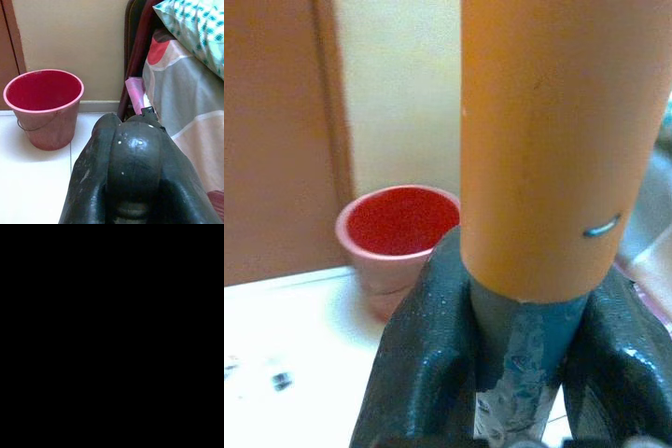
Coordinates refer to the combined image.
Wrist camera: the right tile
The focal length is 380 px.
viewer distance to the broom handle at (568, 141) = 2in
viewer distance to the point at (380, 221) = 38in
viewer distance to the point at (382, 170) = 39in
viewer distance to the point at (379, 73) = 33in
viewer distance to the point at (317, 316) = 40in
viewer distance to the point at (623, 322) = 2in
